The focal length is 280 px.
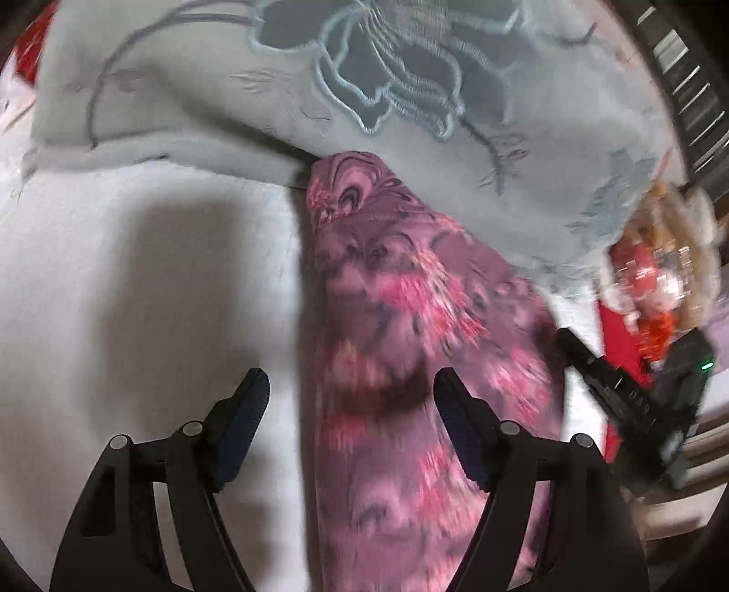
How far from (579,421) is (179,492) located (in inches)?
15.50

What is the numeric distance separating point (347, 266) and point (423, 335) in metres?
0.046

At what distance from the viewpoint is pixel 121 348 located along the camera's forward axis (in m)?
0.109

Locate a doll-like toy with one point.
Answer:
(660, 273)

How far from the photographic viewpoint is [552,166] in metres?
0.149

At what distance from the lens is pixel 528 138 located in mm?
134

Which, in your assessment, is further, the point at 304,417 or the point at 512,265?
the point at 512,265

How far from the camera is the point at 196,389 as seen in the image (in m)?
0.120

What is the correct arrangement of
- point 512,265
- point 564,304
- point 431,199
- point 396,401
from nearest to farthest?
point 396,401, point 431,199, point 512,265, point 564,304

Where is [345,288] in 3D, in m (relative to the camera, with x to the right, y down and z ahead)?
(-0.003, -0.004, 0.126)

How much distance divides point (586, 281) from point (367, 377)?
13.62 inches

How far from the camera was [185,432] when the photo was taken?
0.218 ft

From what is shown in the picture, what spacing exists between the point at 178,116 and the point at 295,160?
80 millimetres

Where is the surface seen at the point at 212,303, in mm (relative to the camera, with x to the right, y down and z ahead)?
(-76, 3, 139)

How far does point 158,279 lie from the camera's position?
12.9cm

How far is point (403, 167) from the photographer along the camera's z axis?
0.506 feet

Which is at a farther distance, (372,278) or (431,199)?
(431,199)

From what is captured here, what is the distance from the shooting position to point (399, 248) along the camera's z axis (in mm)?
128
